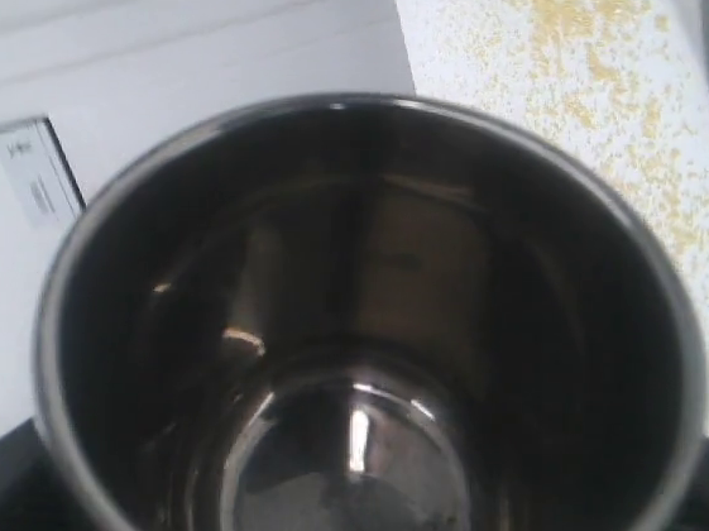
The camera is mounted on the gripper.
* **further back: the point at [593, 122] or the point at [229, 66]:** the point at [229, 66]
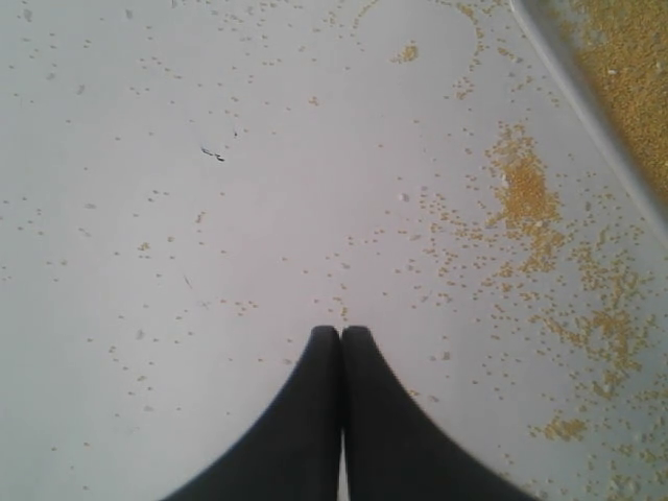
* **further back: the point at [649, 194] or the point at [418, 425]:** the point at [649, 194]
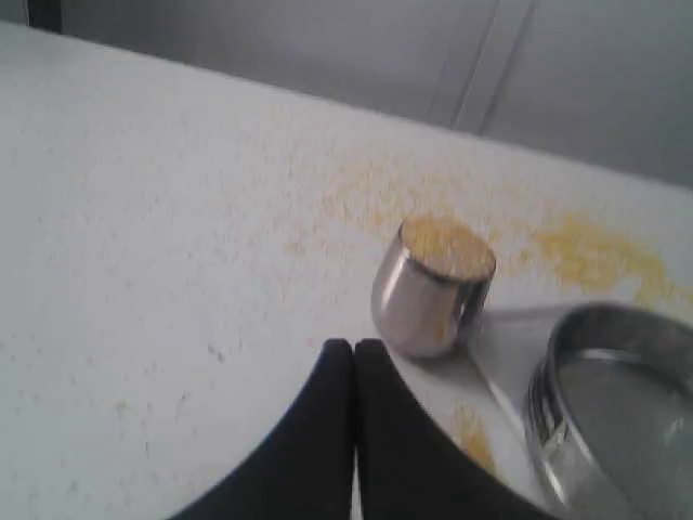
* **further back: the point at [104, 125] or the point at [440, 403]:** the point at [104, 125]
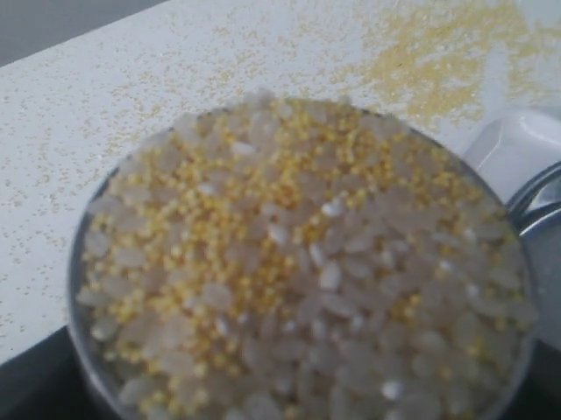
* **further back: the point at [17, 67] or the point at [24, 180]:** the point at [17, 67]
